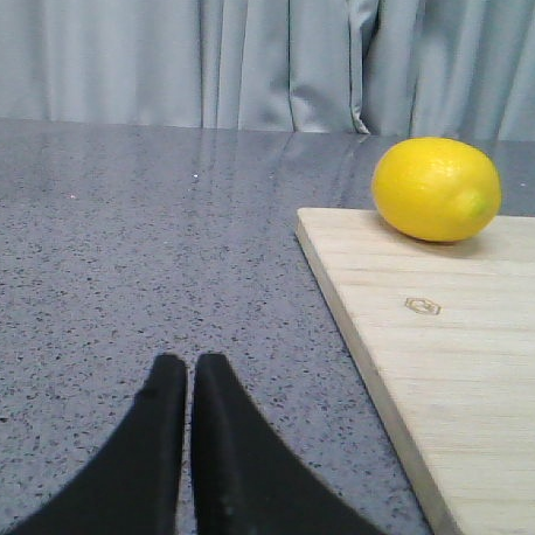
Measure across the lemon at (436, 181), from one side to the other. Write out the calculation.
Real size ~ 6.5 cm
Edges: (436, 138), (436, 241)
Size in the image = 241 - 138 = 103 px
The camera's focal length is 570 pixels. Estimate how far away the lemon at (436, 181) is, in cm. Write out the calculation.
Depth = focal length * real size / size in the image = 570 * 6.5 / 103 = 36.0 cm
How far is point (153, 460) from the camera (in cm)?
7.3
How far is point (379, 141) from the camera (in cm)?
69.6
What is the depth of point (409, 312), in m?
0.288
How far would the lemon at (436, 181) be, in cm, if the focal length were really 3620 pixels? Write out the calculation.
Depth = focal length * real size / size in the image = 3620 * 6.5 / 103 = 228.4 cm
